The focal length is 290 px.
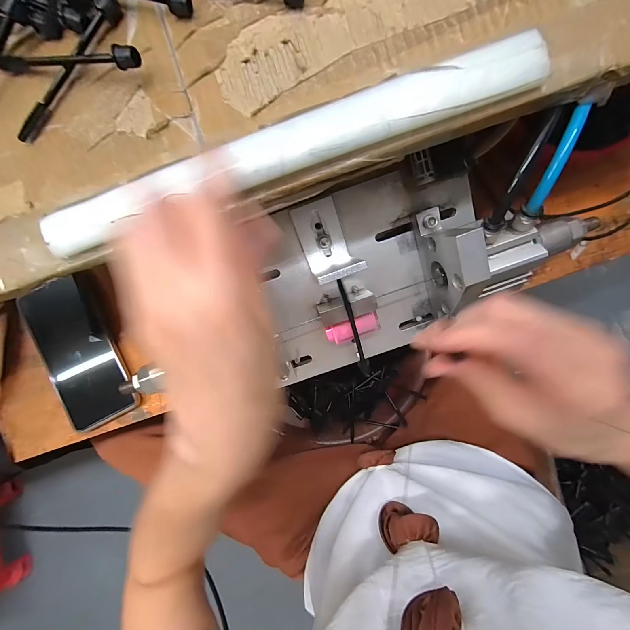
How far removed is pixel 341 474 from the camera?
403 millimetres

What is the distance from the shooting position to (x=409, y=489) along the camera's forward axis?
332mm

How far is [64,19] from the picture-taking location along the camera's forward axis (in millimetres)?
169

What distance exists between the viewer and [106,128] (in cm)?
17.5

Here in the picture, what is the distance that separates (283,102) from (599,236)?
343 millimetres

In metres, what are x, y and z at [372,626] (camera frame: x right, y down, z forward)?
(0.042, 0.224, 0.206)

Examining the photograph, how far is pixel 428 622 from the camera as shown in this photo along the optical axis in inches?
7.33

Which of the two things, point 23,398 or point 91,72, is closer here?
point 91,72

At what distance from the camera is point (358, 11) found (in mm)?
166

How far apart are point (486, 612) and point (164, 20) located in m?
0.427

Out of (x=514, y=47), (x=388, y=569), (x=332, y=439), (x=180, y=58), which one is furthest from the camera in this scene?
(x=332, y=439)

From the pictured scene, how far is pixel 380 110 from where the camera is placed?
15.2 cm

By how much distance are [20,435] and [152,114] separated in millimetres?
378

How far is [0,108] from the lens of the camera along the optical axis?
0.588 ft

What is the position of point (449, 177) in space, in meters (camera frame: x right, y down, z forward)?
(0.117, -0.120, 0.250)

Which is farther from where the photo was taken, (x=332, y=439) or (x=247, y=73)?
(x=332, y=439)

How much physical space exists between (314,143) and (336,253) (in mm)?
106

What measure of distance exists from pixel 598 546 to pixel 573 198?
84.1 cm

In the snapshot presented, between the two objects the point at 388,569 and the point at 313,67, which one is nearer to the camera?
the point at 313,67

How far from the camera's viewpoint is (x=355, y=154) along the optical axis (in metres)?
0.164

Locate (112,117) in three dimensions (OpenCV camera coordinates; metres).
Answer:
(-0.124, -0.121, 0.175)

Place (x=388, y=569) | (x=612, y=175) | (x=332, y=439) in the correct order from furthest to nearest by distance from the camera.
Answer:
(x=332, y=439) > (x=612, y=175) > (x=388, y=569)

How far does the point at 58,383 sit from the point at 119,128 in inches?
10.93
